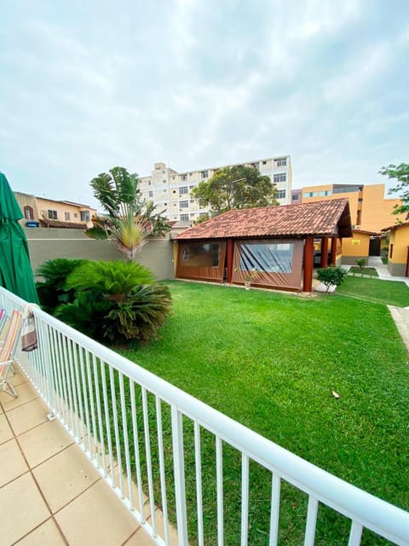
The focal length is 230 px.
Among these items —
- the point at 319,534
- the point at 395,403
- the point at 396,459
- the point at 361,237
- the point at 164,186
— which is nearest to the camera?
the point at 319,534

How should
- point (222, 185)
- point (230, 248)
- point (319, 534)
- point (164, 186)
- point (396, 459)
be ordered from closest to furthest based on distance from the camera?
point (319, 534)
point (396, 459)
point (230, 248)
point (222, 185)
point (164, 186)

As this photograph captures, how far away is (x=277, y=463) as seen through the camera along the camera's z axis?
753 mm

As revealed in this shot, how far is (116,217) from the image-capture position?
10.0 metres

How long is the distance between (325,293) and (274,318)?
4.33 metres

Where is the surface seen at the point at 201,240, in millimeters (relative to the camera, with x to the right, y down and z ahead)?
(-168, -1850, 12883)

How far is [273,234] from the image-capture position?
1009 cm

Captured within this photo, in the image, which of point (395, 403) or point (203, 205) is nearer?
point (395, 403)

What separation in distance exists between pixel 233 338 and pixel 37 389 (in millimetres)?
3476

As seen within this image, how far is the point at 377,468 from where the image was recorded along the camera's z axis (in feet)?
7.01

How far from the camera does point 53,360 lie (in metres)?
2.38

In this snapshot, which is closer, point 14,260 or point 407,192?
point 14,260

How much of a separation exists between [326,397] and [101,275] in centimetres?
419

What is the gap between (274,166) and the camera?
41.5 m

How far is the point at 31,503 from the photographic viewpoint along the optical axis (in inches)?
66.1

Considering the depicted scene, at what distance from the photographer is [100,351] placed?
1.57 meters

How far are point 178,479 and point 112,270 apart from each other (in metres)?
3.82

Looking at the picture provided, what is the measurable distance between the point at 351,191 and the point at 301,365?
4222cm

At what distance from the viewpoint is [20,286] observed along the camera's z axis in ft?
13.5

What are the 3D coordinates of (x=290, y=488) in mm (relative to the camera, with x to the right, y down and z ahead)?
(739, 1838, 1952)

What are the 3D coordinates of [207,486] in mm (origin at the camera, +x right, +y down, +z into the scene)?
(25, 1798, 1925)

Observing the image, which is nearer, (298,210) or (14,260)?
(14,260)

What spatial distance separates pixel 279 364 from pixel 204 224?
1192 cm
